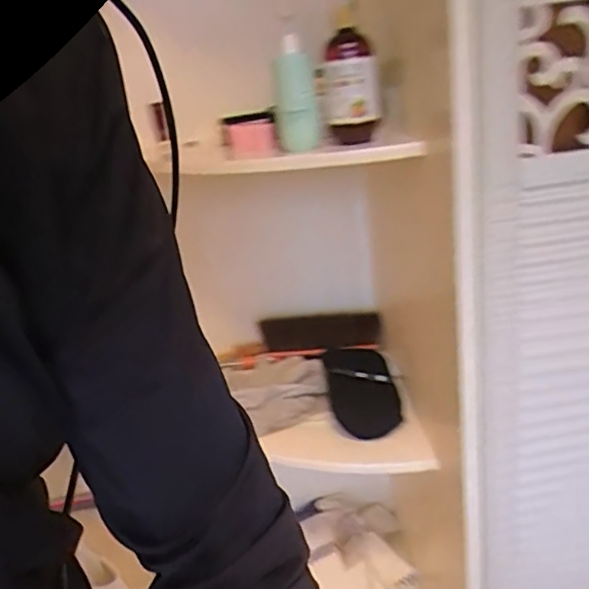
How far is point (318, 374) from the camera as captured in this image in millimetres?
1195

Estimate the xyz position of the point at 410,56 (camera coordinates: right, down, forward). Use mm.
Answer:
(178, -366, 907)

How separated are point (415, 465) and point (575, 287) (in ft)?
1.271

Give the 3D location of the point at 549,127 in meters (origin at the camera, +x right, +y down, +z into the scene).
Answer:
(0.297, -0.194, 0.688)

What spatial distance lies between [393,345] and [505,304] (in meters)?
0.698

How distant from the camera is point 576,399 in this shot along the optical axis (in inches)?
31.84

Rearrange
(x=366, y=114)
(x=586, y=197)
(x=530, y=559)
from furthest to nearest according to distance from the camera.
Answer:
(x=530, y=559) > (x=366, y=114) > (x=586, y=197)

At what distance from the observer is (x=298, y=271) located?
1.238 metres

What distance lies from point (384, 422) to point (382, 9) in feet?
2.353

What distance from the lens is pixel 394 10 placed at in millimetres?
976

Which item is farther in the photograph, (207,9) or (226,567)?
(207,9)

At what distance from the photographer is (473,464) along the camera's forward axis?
0.806 meters

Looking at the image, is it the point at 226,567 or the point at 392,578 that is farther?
the point at 392,578

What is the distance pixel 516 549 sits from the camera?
912mm

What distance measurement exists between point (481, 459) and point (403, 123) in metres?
0.520

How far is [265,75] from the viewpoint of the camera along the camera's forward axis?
36.27 inches

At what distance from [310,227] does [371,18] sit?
1.332 feet

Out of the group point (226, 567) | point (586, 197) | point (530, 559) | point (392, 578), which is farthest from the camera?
point (392, 578)

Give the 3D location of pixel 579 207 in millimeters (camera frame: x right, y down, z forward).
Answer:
(337, -103, 700)

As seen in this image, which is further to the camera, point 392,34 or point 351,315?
point 351,315

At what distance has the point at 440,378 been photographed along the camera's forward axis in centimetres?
130.9

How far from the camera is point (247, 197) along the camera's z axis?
1159 mm

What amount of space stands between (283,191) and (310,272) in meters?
0.181
